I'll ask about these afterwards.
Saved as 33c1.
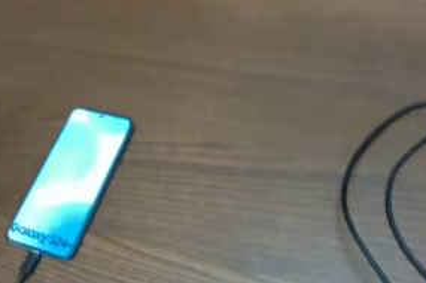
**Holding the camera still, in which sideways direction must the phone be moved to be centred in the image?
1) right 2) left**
1)

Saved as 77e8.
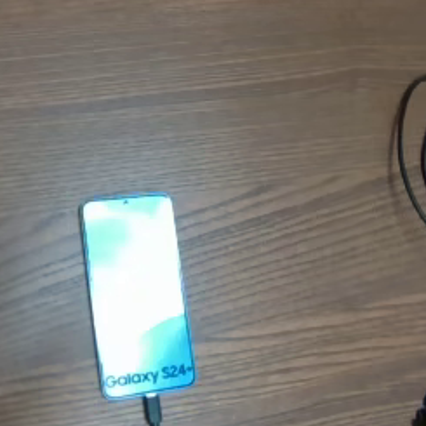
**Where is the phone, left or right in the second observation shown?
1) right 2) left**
2)

